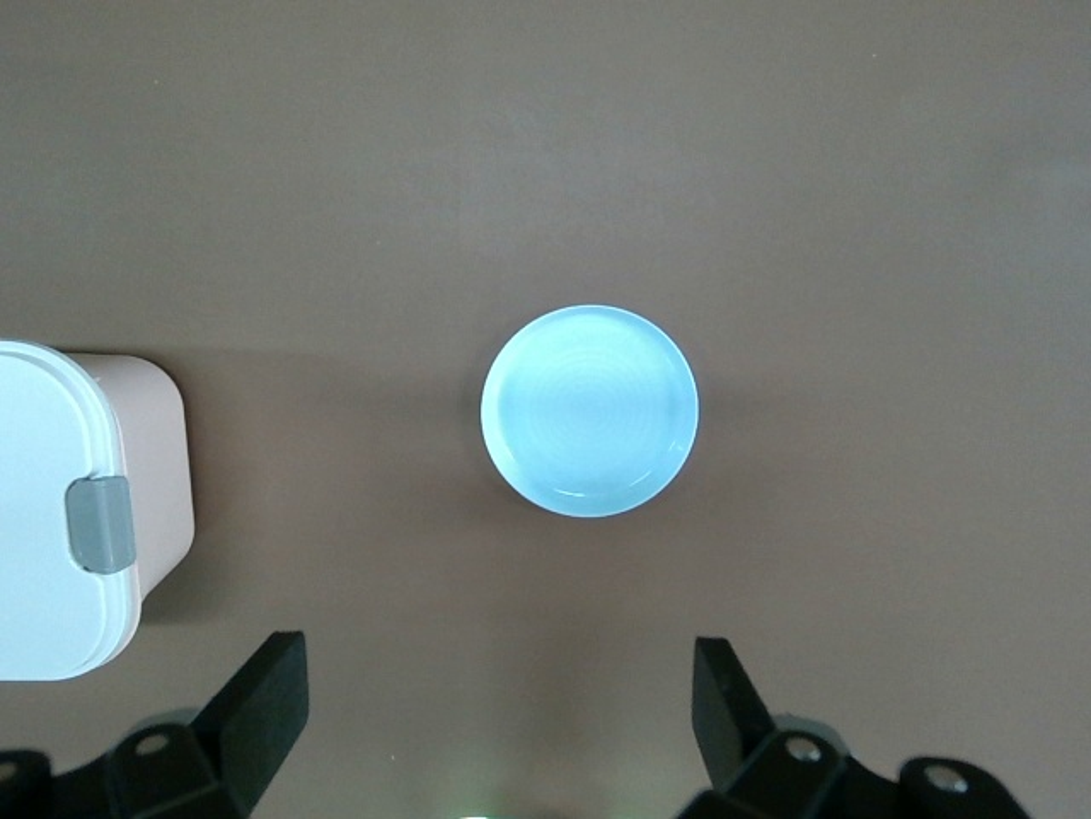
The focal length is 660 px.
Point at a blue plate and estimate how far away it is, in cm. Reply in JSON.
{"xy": [592, 412], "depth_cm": 57.9}
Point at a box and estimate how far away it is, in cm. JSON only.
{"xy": [77, 514], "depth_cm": 42.7}
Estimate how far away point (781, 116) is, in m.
0.532
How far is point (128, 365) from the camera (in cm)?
50.9
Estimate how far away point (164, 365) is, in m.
0.569
